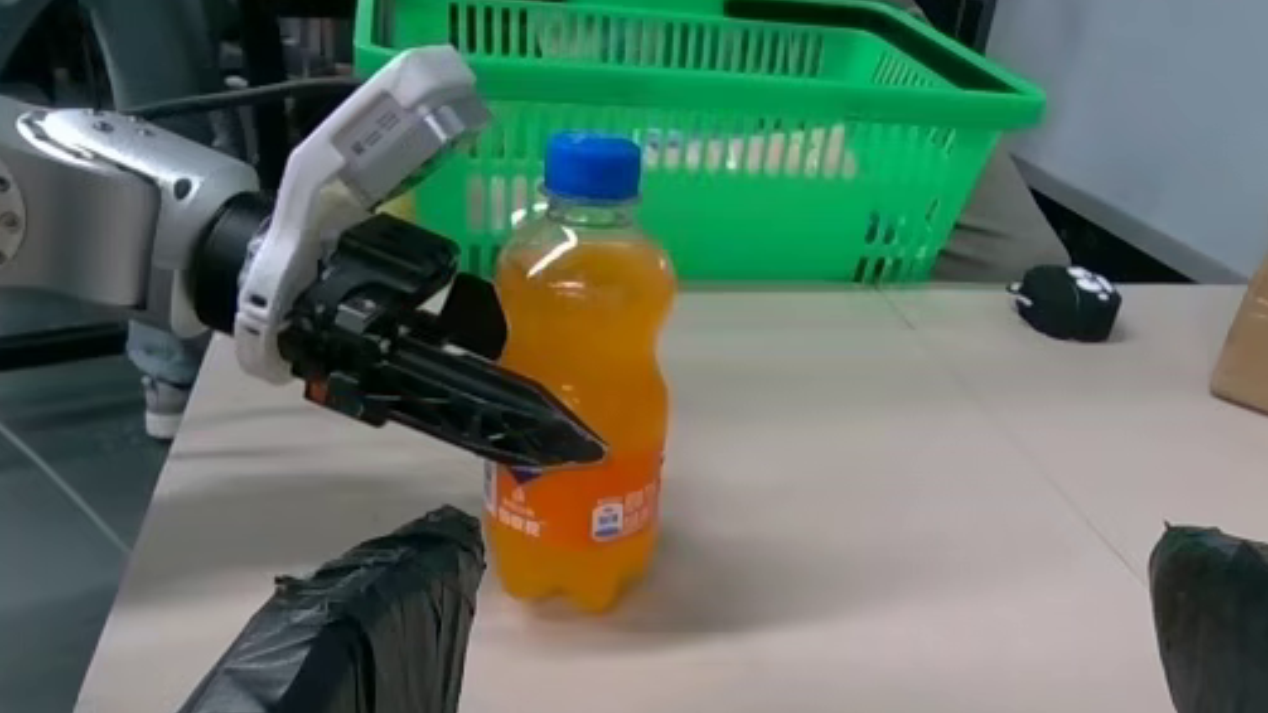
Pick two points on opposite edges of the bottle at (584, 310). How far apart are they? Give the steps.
True span: about 14.9 cm
Edges: (568, 597), (594, 134)
Span in the image = sqrt((594 - 568)^2 + (597 - 134)^2) = 464 px
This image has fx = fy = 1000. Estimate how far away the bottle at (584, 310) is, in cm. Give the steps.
Distance from the camera = focal length * true span / span in the image = 1000 * 14.9 / 464 = 32.1 cm
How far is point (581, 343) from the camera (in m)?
0.297
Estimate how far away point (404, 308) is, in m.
0.304
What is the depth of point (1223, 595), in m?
0.089
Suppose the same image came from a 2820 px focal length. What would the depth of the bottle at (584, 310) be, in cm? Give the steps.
Distance from the camera = focal length * true span / span in the image = 2820 * 14.9 / 464 = 90.6 cm
